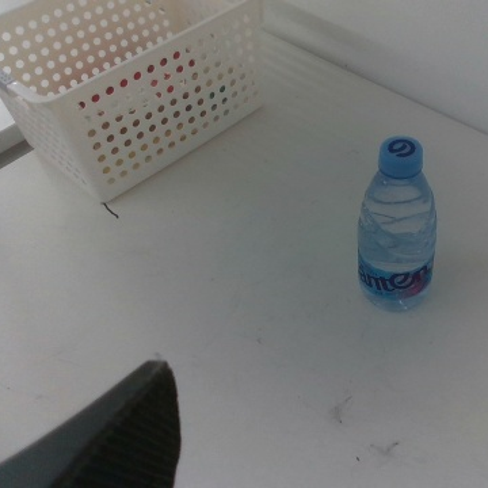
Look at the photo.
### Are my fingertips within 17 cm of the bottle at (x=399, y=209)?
No

